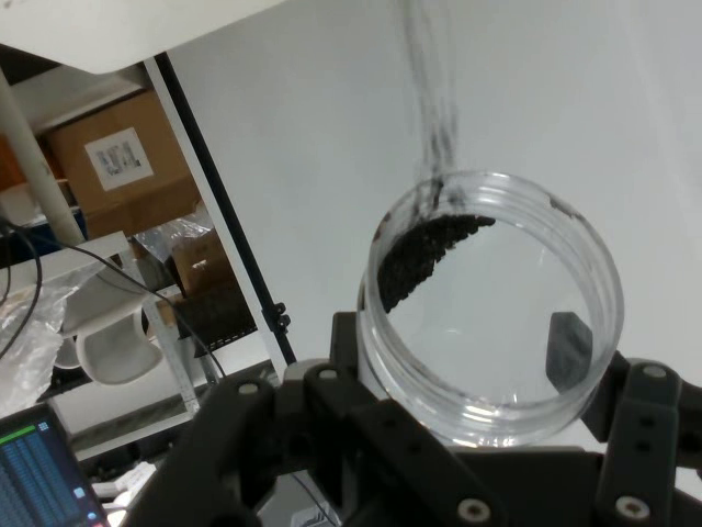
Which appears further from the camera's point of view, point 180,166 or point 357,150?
point 180,166

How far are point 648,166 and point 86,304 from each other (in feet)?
6.004

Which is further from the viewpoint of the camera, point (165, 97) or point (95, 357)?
point (95, 357)

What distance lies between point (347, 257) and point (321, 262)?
4.6 centimetres

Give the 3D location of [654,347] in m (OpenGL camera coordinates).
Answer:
(0.483, -0.136, -1.072)

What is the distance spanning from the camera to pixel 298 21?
111.6cm

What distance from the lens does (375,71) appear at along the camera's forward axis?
42.84 inches

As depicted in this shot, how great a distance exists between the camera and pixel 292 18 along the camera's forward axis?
3.666 ft

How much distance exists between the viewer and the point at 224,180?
1.175 metres

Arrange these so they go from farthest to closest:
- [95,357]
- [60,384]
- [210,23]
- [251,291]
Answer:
[60,384] → [95,357] → [251,291] → [210,23]

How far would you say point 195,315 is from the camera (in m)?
1.679

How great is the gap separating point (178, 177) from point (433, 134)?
530mm

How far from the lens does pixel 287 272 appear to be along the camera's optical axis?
117.0cm

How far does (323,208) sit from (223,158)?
0.652ft

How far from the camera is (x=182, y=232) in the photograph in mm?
1414

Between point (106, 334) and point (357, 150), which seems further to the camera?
point (106, 334)

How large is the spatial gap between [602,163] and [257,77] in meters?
0.581

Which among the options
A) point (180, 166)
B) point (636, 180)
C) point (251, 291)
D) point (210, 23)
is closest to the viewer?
point (210, 23)

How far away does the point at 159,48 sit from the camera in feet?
2.457

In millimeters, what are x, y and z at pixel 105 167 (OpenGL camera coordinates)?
(-488, 189, -1321)

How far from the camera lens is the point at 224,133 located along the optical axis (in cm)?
115.9

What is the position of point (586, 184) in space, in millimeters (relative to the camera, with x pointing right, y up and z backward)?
(362, 121, -1033)

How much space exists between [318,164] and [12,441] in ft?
2.038
